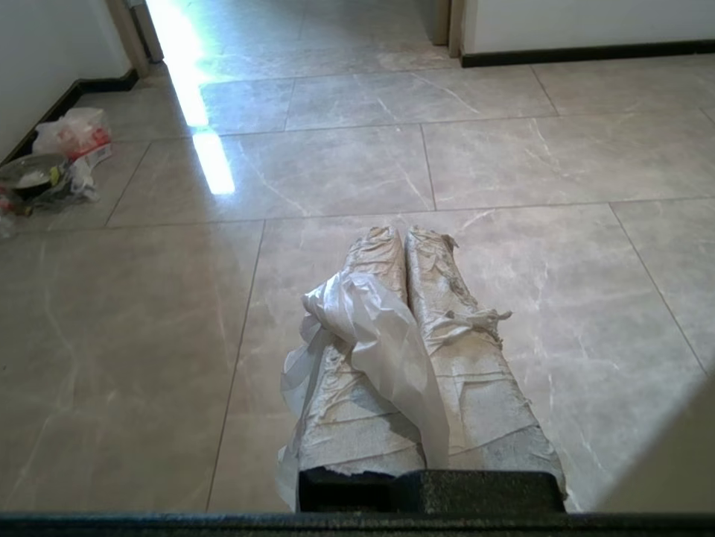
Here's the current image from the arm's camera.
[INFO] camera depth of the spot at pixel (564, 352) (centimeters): 85.8
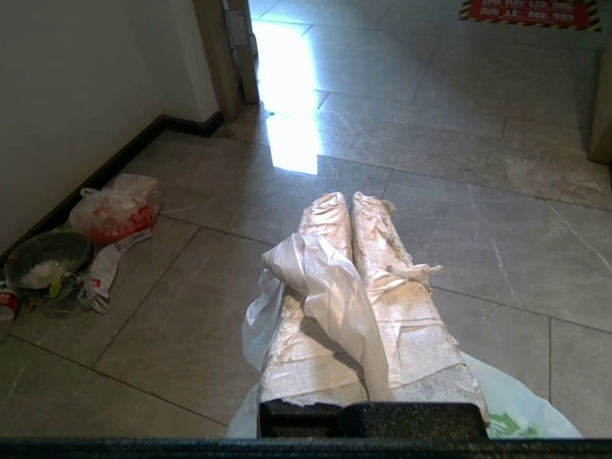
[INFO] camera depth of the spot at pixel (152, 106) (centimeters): 132.6
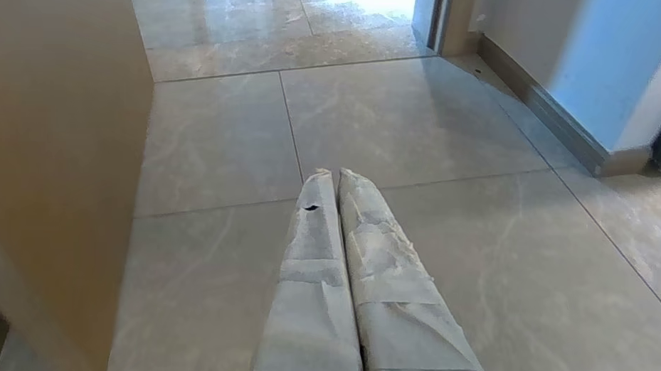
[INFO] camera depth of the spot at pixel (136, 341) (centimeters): 80.0
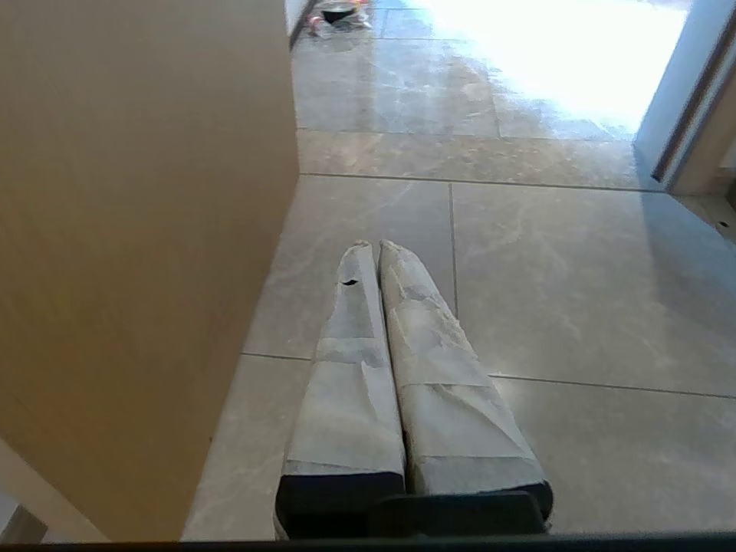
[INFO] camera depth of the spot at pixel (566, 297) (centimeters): 105.2
